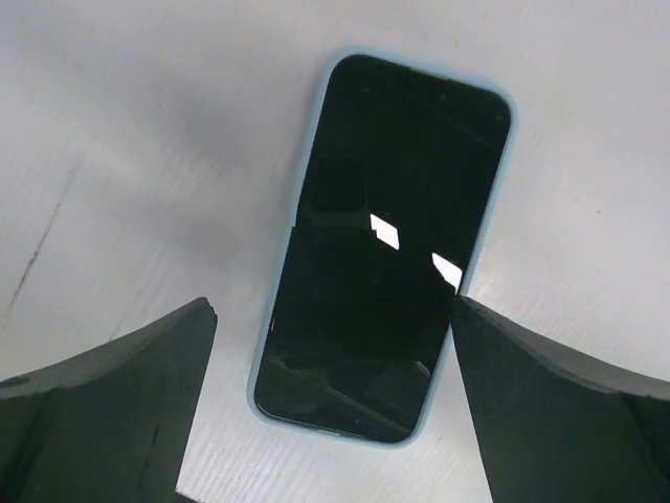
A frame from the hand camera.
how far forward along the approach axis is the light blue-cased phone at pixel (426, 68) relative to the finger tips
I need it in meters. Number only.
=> 0.073
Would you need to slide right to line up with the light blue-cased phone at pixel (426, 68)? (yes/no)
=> yes
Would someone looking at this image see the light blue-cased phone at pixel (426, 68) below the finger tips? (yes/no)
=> no
